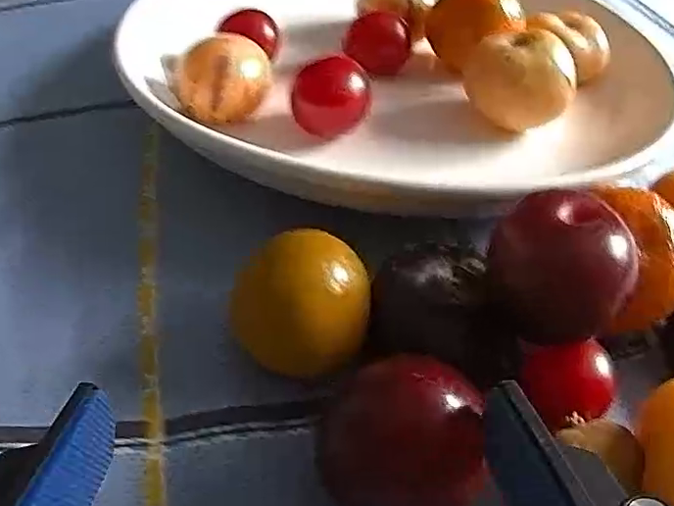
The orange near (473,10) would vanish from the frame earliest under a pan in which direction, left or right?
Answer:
Left
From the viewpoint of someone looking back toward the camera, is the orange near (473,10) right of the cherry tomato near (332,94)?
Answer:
No
